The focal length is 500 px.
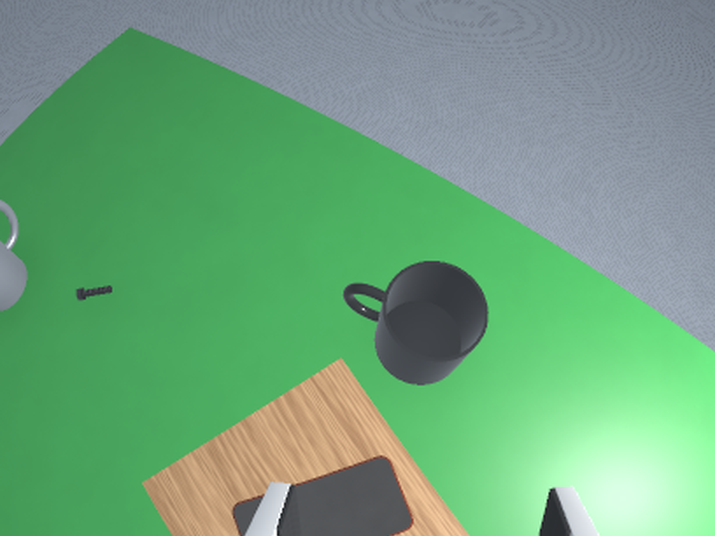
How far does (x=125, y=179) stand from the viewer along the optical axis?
1.777 ft

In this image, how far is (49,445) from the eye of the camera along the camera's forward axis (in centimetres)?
40.9

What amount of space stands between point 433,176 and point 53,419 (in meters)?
0.488

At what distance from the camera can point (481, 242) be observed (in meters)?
0.524

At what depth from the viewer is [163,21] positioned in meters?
2.052

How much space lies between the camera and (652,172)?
179.9cm

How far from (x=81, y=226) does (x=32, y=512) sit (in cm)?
31.4

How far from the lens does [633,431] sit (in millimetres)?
438

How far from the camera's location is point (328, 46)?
1983 millimetres

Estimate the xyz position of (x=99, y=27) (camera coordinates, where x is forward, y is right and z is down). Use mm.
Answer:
(2048, -1292, -1202)

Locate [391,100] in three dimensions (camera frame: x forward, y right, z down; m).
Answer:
(1.855, 0.125, -0.651)

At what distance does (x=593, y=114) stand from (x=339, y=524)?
6.700 ft

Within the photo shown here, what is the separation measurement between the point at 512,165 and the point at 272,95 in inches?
52.85

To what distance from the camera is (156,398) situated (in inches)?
17.21

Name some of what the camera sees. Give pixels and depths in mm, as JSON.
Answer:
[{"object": "phone", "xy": [342, 510], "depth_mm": 394}, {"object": "mug", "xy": [424, 319], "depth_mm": 479}, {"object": "bolt", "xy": [95, 291], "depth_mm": 470}]
